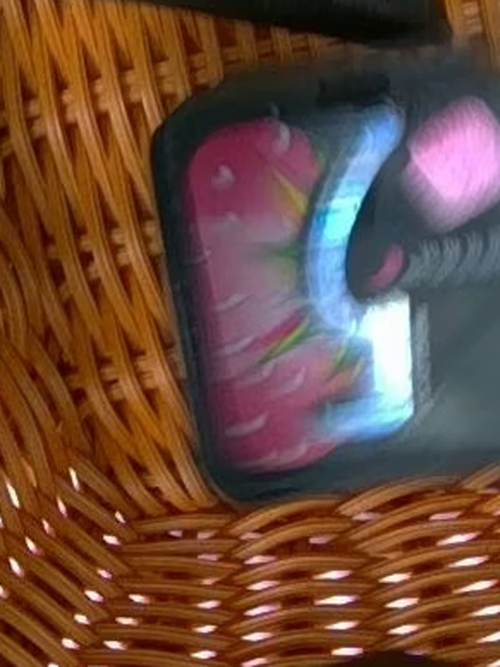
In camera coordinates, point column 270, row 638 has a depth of 17.8 cm.
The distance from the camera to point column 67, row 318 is 20.1 cm.
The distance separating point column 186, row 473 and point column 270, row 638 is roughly 3.9 cm.
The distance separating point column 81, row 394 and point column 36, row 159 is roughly 4.3 cm.
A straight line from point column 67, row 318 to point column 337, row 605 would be 6.8 cm long.
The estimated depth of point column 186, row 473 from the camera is 20.6 cm.
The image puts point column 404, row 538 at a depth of 19.0 cm.
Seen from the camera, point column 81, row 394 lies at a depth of 20.5 cm.
